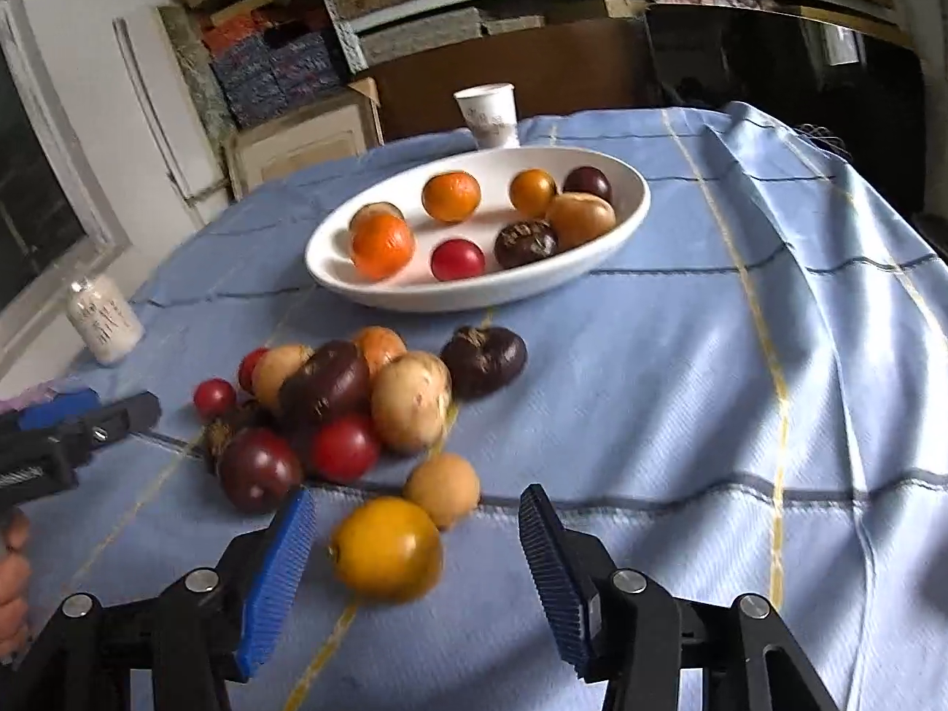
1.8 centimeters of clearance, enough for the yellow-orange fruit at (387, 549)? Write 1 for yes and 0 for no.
0
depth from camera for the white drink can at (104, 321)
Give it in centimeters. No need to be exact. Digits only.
37
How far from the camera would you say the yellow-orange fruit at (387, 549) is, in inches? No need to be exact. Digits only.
5
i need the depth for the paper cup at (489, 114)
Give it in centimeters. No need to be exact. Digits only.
46
